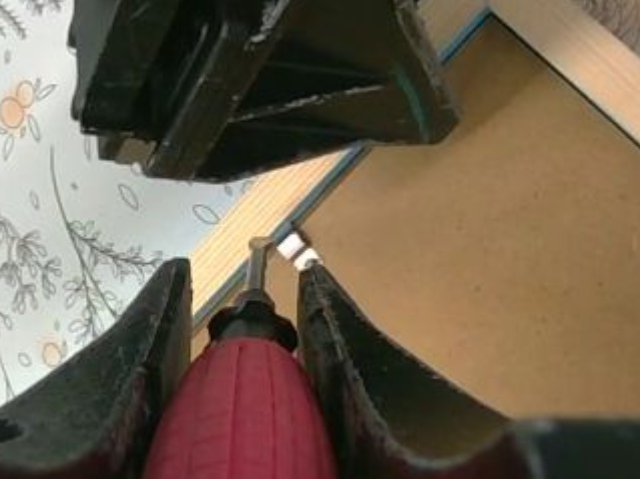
[request] What's the distance from my viewpoint to pixel <450, 259>?
A: 0.106 m
B: 0.225 m
C: 0.155 m
[reply] B
[request] what depth is pixel <289, 327> at
A: 0.063 m
B: 0.030 m
C: 0.135 m
[reply] C
[request] From pixel <311, 39>, how far is pixel <289, 327>?
A: 0.034 m
B: 0.019 m
C: 0.060 m
D: 0.010 m
[reply] C
[request] What is the true 3D distance from pixel <450, 259> to pixel <590, 323>?
A: 0.040 m
B: 0.019 m
[reply] A
[request] Is pixel <271, 21> more in the foreground than pixel <311, 39>?
A: Yes
B: No
[reply] A
[request] is the camera less than 0.1 m away from pixel <590, 323>
A: Yes
B: No
[reply] B
[request] Find the depth of pixel <113, 109>.
A: 0.149 m
B: 0.308 m
C: 0.637 m
[reply] A
[request] How far back from the lens is pixel <550, 43>?
A: 0.044 m
B: 0.431 m
C: 0.201 m
D: 0.094 m
[reply] C
